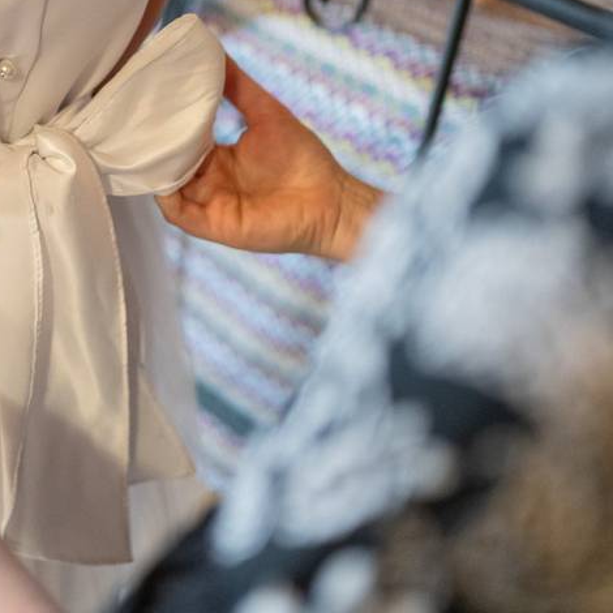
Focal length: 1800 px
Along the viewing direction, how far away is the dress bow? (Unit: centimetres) 101.9 centimeters
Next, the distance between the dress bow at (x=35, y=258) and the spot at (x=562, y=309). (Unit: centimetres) 47.3 centimeters
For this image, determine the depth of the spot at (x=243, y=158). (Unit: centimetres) 111.2 centimeters
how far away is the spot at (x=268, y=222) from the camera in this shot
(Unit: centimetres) 108.1 centimeters
